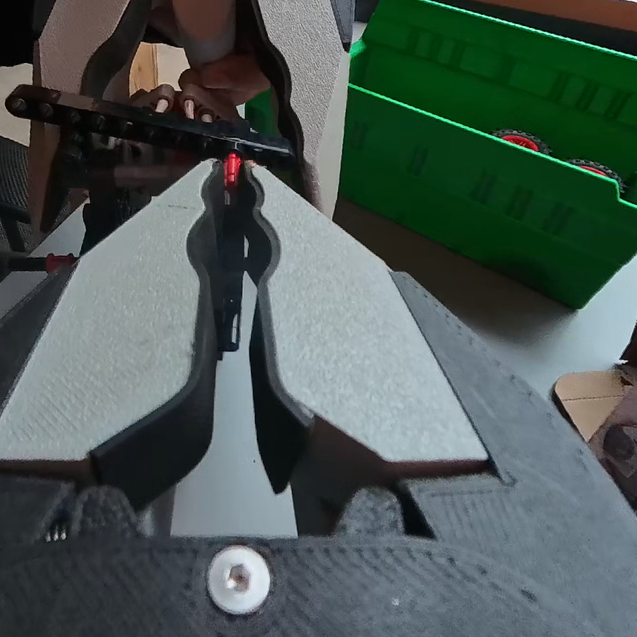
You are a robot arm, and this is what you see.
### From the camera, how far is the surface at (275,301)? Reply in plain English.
I'd say 9.0 cm.

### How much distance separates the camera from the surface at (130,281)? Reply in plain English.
Around 8.9 cm.

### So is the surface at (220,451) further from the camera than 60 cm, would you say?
nope

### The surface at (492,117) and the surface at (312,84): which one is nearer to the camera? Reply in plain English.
The surface at (312,84) is nearer the lens.

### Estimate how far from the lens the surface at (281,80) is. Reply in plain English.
16.0 cm, roughly.

